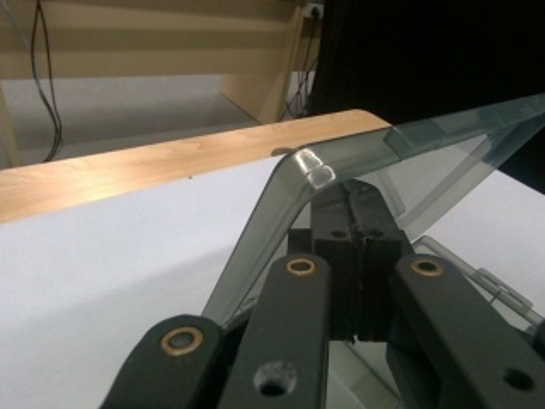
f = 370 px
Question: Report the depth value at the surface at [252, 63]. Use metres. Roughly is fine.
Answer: 1.7 metres

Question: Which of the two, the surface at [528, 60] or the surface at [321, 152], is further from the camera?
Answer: the surface at [528, 60]

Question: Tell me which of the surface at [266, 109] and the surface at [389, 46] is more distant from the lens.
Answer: the surface at [266, 109]

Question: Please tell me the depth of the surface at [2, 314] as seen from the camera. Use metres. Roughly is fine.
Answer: 0.2 metres

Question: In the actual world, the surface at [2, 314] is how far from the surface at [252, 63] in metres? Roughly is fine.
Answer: 1.6 metres

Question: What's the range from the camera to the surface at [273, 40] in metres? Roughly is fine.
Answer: 1.7 metres

